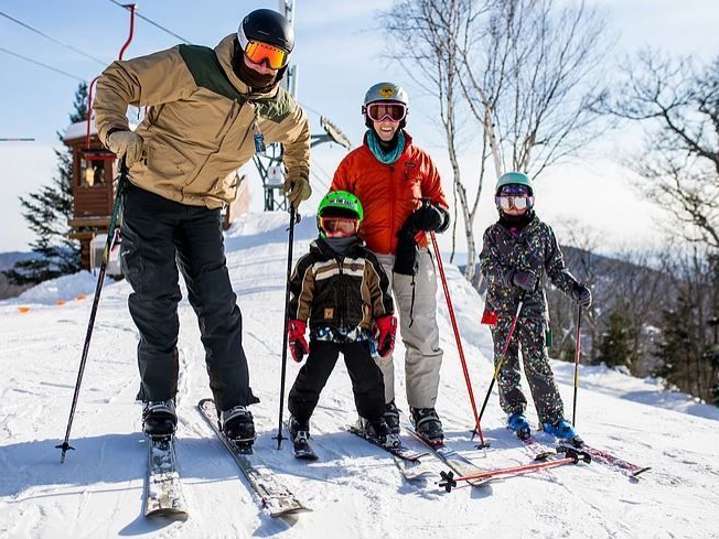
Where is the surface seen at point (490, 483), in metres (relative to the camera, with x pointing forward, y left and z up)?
(2.83, -0.64, -1.04)

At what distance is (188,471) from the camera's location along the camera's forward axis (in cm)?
271

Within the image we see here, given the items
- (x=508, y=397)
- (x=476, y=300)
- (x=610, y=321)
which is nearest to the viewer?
(x=508, y=397)

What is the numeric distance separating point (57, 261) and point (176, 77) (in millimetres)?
31138

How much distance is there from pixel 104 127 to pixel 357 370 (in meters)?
1.79

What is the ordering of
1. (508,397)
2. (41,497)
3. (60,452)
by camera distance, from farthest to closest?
(508,397) → (60,452) → (41,497)

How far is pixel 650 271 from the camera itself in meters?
37.8

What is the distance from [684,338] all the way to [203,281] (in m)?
33.5

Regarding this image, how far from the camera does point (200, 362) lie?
5473 millimetres

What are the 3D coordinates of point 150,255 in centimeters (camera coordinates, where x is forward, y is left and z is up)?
(296, 107, 7)

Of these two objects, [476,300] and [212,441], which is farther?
[476,300]

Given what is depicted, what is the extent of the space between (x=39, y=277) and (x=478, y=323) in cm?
2677

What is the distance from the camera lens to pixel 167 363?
2.97 meters

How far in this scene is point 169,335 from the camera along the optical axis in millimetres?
2990

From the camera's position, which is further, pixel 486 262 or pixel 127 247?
pixel 486 262

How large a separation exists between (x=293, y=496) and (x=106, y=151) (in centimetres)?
1369

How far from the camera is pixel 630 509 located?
8.72 ft

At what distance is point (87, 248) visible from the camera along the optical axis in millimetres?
21860

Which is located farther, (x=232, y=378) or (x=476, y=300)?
(x=476, y=300)

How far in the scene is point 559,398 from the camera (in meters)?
3.87

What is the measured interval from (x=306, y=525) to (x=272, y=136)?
2.07m

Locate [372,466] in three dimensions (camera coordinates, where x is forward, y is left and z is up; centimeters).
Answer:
(299, -7, -102)

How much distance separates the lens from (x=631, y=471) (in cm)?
324
